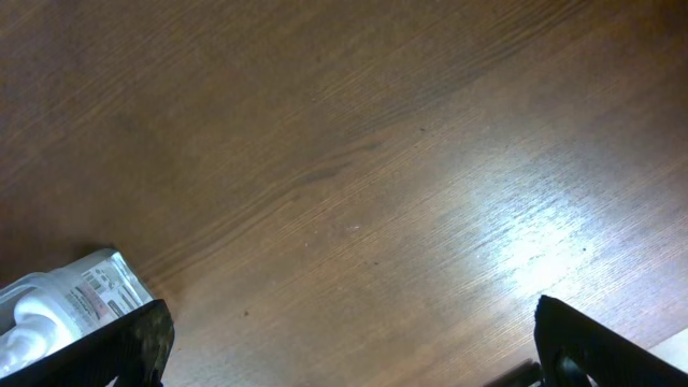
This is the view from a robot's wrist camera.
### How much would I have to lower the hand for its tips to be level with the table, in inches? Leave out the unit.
10.3

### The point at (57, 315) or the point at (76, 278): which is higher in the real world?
point at (57, 315)

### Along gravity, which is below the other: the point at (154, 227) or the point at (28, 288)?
point at (154, 227)

